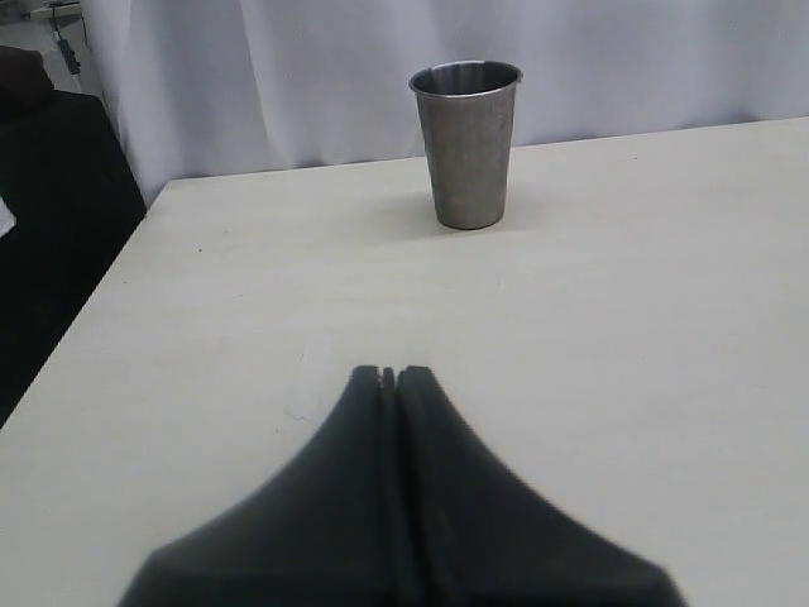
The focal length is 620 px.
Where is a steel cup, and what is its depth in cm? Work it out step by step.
Position in the image: (467, 142)
Edge pixels: (465, 61), (465, 229)
Span in pixels = 229 - 61 = 168 px
Real span ~ 14.5 cm
Distance from the camera = focal length * real span / span in pixels = 620 * 14.5 / 168 = 53.5 cm
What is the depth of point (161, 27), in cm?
61.2
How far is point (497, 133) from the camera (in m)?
0.49
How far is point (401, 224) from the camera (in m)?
0.56
